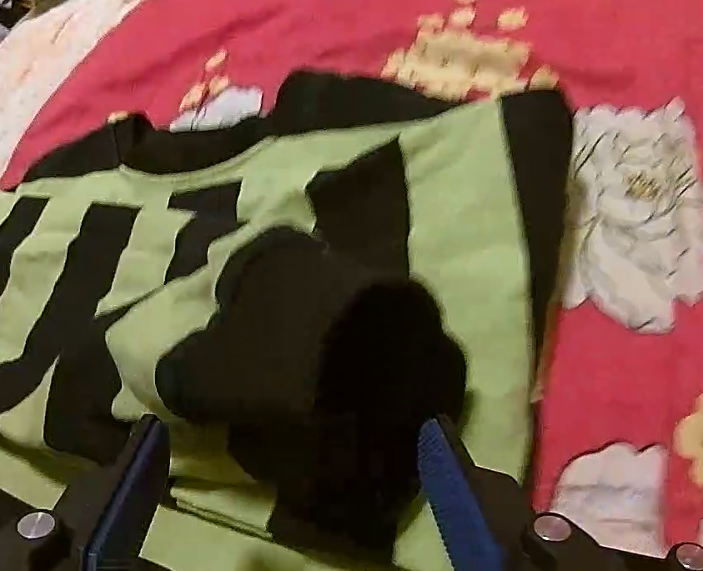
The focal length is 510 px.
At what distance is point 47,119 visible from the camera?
0.382m

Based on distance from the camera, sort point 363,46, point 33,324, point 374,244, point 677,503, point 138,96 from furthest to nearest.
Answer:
point 138,96 → point 363,46 → point 33,324 → point 374,244 → point 677,503

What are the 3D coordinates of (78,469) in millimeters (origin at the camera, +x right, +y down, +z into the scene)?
(-116, 80, 189)

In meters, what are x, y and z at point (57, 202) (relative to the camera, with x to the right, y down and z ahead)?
(-0.181, -0.054, 0.279)

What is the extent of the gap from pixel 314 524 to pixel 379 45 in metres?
0.261

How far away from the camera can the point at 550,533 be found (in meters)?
0.072

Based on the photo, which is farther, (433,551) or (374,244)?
(374,244)

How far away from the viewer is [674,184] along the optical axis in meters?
0.171

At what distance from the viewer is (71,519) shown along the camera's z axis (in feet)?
0.232

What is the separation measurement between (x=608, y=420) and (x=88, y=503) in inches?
5.68

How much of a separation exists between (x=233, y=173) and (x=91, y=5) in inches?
25.26

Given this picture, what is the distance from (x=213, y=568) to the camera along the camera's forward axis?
0.149 metres

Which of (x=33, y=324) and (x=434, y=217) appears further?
(x=33, y=324)

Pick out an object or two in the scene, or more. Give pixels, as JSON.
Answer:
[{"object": "striped sleeve", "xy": [141, 305]}]

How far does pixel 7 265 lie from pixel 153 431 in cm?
23.5

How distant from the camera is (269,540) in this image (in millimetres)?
150

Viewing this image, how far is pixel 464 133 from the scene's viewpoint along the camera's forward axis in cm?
19.2

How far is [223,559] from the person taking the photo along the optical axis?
5.93 inches
